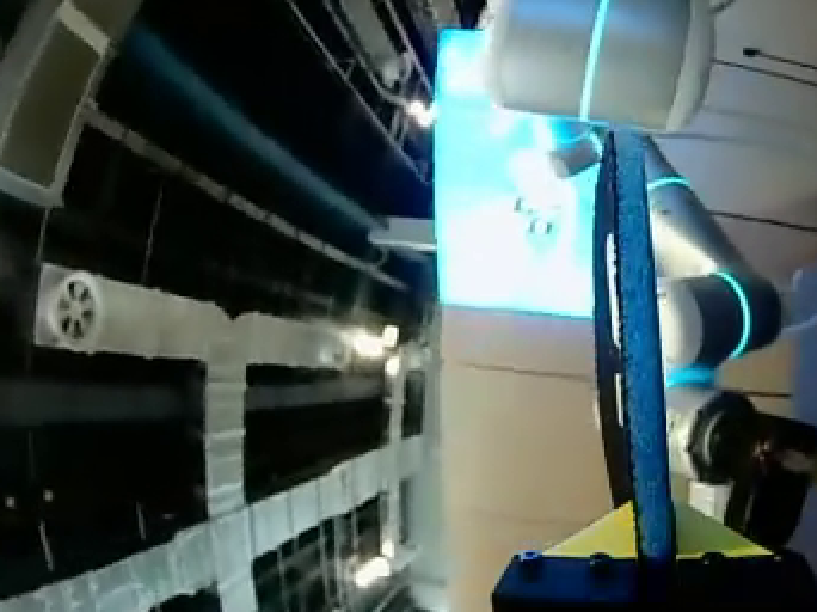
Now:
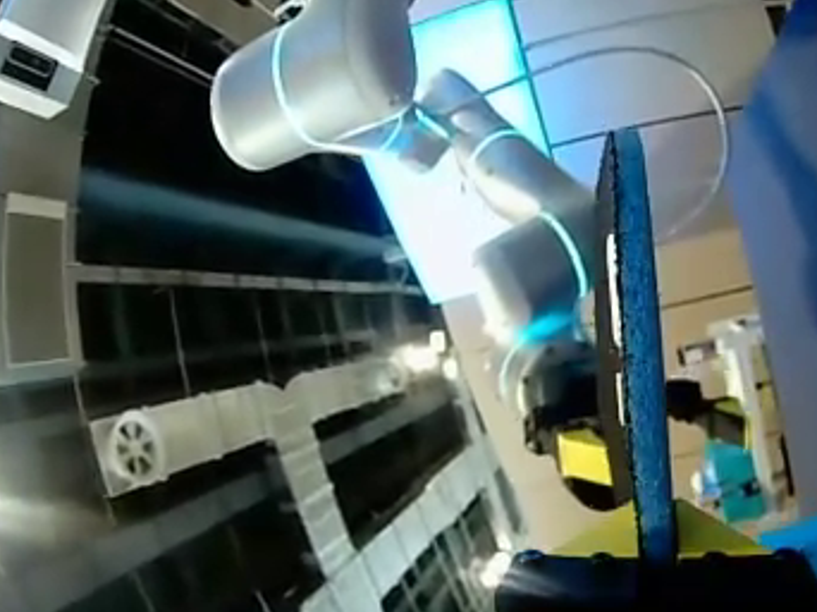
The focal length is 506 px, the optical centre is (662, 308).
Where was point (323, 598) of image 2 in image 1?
[199, 535]
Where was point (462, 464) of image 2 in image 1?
[372, 460]
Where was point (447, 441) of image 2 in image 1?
[366, 433]
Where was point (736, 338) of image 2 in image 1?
hidden
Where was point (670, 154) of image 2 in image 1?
hidden
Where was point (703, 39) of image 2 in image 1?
[769, 149]
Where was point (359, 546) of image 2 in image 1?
[250, 499]
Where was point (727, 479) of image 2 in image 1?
hidden
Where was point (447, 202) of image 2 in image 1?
[495, 209]
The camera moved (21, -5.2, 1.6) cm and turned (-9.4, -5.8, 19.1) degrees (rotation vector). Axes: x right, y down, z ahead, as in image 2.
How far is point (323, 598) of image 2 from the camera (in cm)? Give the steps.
Match in image 1: (199, 535)
Lens distortion: too large to triangulate
Estimated depth ≈ 290.9 cm
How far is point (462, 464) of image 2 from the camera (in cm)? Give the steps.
Match in image 1: (372, 460)
Lens distortion: too large to triangulate
Estimated depth ≈ 551.6 cm
